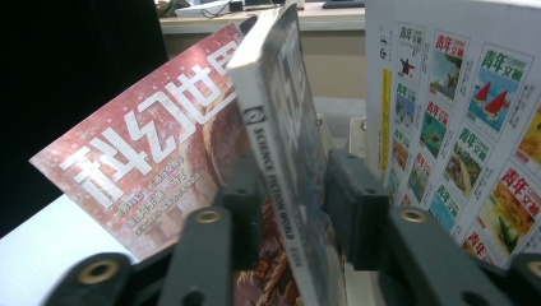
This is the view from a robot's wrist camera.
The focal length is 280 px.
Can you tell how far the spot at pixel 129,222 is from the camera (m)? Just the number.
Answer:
0.184
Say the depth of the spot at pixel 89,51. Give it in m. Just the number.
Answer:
1.241
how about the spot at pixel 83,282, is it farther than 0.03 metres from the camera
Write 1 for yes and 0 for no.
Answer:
1
